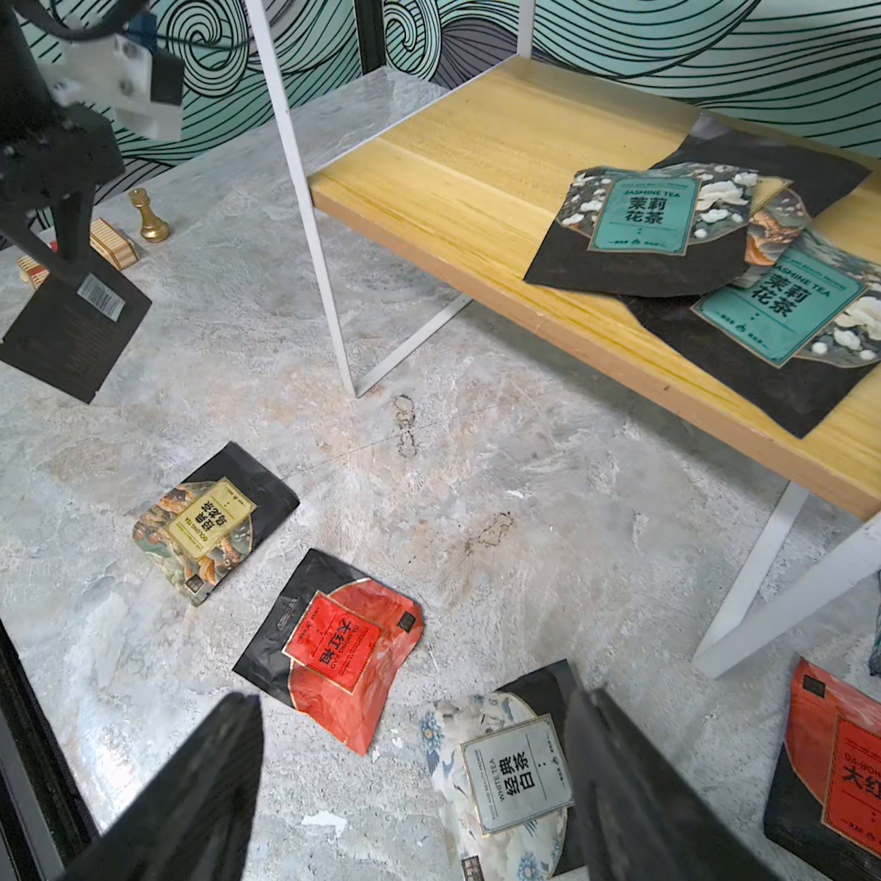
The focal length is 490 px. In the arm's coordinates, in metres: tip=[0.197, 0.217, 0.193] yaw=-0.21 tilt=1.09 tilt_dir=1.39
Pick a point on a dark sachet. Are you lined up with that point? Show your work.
Dark sachet: at (233, 503)
Going straight down, the gripper lands at: (427, 779)
Gap right in the image ~ -0.131 m
Gap up in the image ~ 0.147 m
Image right, in the arm's axes = (cos(yaw), sin(yaw)) = (cos(-0.21), sin(-0.21)) = (0.978, -0.208)
Image up, in the arm's axes = (-sin(yaw), cos(yaw)) = (0.208, 0.978)
Move = gap right * image right + gap up * image up = -0.131 * (0.978, -0.208) + 0.147 * (0.208, 0.978) = (-0.098, 0.171) m
Goal = tip + move = (0.197, 0.217) + (-0.098, 0.171) = (0.099, 0.388) m
Length of the move = sqrt((-0.098)**2 + 0.171**2) = 0.197 m
Lined up (within 0.02 m)? 0.197 >= 0.02, so no
